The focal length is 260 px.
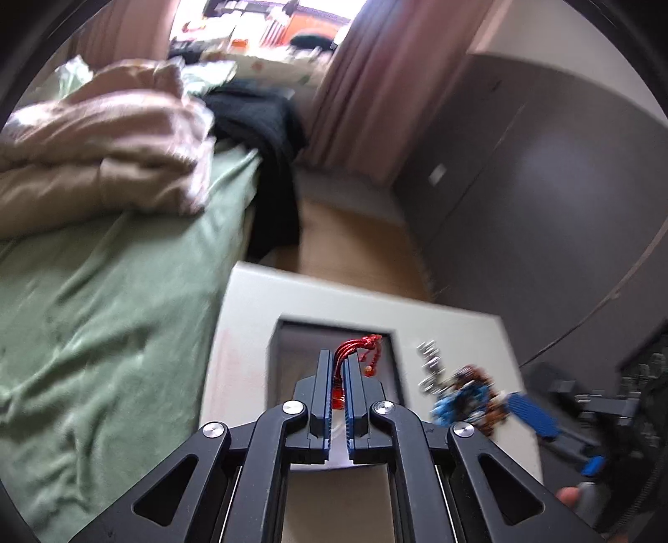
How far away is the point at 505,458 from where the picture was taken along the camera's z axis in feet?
0.161

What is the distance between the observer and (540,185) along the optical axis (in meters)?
0.594

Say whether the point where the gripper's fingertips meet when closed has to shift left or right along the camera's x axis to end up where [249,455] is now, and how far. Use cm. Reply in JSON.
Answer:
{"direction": "left", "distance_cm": 2.3}

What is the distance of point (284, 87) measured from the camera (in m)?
1.097

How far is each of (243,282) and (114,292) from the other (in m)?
0.148

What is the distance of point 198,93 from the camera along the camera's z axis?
59.2cm

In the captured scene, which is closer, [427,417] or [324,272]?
[427,417]

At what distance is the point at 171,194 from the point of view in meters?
0.264

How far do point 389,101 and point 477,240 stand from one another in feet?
3.016

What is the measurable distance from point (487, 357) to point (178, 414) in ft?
1.297

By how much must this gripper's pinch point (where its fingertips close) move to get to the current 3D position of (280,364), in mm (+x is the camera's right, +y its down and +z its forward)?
(-42, 22, 59)

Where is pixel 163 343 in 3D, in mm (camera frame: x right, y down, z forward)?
(-156, 48, 192)

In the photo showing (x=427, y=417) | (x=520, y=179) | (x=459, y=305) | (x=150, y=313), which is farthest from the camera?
(x=459, y=305)

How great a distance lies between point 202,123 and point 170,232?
0.251 metres

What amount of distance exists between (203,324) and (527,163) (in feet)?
3.373

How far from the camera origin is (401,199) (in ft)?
4.900

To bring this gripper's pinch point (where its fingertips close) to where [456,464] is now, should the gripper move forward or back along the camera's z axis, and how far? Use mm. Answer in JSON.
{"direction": "back", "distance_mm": 76}

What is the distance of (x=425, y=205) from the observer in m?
1.245

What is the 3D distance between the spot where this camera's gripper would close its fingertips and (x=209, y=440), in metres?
0.080

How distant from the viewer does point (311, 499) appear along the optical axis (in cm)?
15.6

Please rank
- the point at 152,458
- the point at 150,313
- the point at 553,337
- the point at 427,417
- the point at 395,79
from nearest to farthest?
the point at 152,458 < the point at 150,313 < the point at 427,417 < the point at 553,337 < the point at 395,79

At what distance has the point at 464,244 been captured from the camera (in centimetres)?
94.6

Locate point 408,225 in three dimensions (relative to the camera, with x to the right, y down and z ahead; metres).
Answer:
(0.408, -0.361, 1.368)

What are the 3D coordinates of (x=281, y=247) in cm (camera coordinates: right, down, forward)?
(-20.2, -16.1, 93.4)

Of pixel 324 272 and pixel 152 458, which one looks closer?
pixel 152 458

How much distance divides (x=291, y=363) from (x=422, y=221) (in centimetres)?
123.3

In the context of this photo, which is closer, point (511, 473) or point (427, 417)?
point (511, 473)
